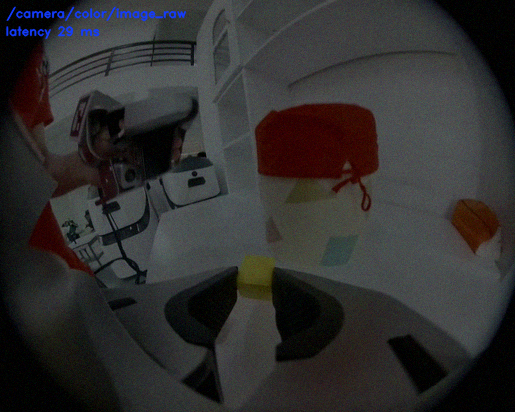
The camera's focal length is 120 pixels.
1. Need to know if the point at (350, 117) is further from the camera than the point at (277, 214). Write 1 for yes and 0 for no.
0
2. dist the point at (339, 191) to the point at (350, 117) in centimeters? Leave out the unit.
6.8
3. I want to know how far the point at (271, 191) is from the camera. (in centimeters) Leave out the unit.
14.3
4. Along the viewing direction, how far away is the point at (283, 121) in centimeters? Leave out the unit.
10.0
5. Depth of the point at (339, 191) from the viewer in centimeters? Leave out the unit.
10.5
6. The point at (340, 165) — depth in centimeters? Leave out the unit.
9.6
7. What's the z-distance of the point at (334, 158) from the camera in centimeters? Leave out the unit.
9.5
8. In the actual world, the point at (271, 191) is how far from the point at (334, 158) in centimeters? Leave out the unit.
7.7
